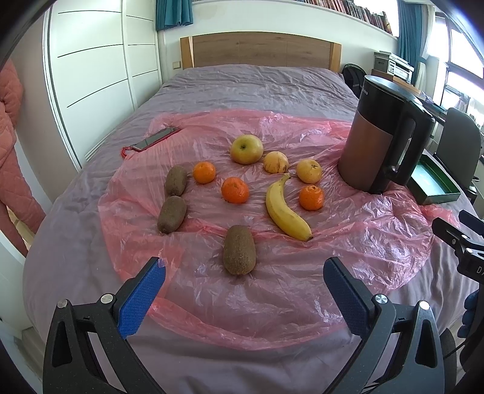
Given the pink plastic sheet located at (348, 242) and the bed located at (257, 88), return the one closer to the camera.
The pink plastic sheet.
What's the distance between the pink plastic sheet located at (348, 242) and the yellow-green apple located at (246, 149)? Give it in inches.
10.3 in.
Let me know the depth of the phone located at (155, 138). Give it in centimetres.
52.0 cm.
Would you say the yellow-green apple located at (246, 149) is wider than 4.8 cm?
Yes.
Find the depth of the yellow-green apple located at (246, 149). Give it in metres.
0.375 m.
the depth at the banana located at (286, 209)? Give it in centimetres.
27.5 cm.
